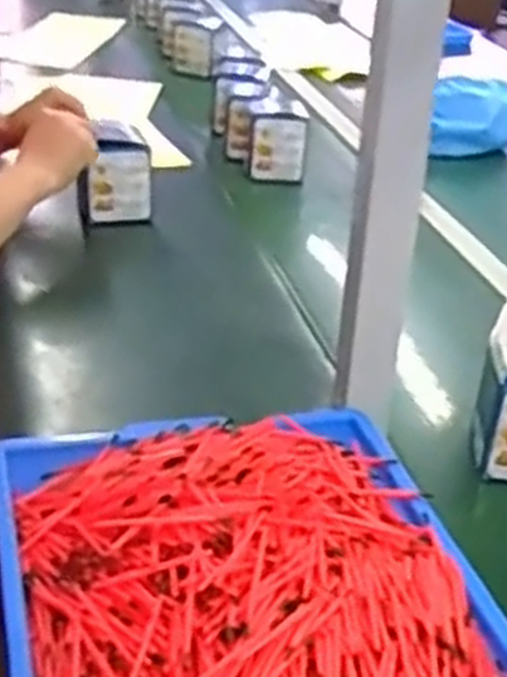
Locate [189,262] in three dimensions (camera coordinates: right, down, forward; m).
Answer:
(-0.075, -0.089, 1.218)

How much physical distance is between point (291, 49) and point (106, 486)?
66.58 inches

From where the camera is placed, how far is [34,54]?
8.101 feet

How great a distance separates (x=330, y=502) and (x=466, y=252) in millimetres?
733

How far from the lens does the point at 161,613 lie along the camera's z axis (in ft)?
1.795

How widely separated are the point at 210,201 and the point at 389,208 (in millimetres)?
707

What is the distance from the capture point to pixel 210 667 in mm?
532

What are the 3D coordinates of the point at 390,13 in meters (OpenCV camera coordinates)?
(0.092, -0.213, 0.683)

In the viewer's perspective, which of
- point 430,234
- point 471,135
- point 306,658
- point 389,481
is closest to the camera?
point 306,658

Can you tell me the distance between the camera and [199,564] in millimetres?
581

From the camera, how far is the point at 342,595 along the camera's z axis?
22.87 inches

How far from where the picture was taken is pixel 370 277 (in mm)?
758

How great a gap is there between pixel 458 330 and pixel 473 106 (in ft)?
1.517

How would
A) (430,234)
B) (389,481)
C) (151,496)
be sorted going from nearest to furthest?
(151,496) < (389,481) < (430,234)

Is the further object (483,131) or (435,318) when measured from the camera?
(483,131)

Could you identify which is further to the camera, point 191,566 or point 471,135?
point 471,135

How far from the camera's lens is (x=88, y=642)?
1.765ft

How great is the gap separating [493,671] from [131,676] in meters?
0.209

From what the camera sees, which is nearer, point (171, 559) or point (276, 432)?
point (171, 559)

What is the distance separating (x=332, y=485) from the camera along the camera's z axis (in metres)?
0.675

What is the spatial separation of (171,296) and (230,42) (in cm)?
109.6

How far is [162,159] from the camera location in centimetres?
151.7

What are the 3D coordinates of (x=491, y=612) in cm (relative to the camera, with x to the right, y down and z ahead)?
(14.8, 17.0, 59.4)
